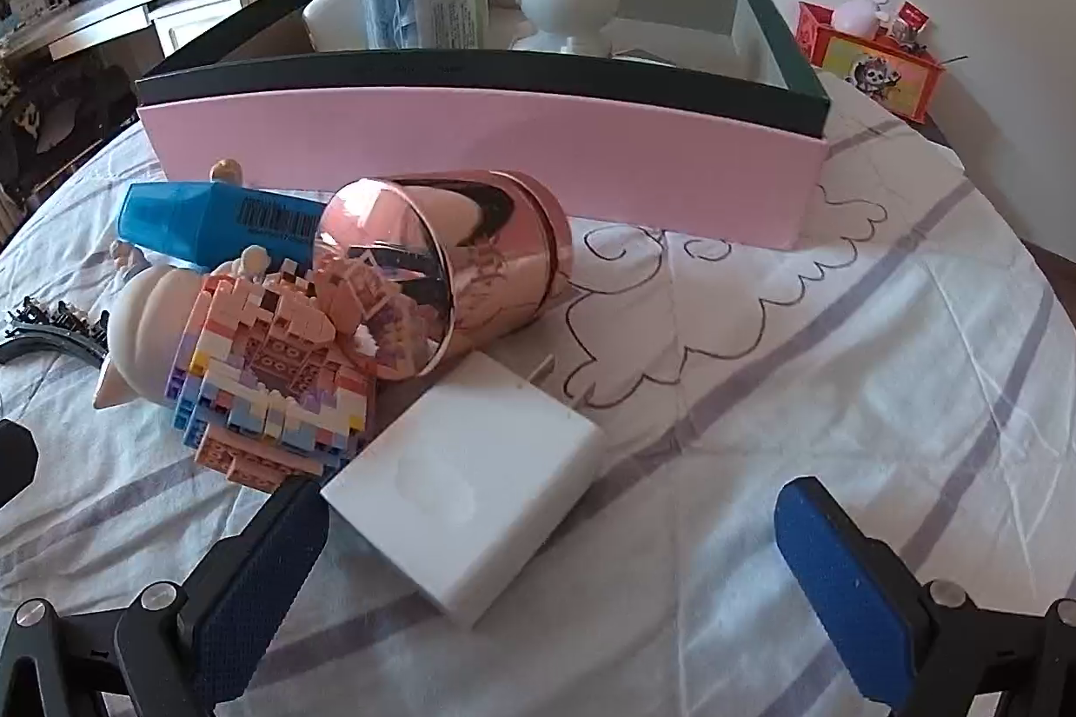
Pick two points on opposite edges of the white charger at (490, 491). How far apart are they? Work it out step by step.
Actual span ≈ 3.9 cm
Edges: (405, 412), (543, 540)
Apparent span = √((543 − 405)² + (540 − 412)²) = 188 px
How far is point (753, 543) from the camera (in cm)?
10.8
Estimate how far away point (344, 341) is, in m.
0.12
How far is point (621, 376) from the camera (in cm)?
13.8
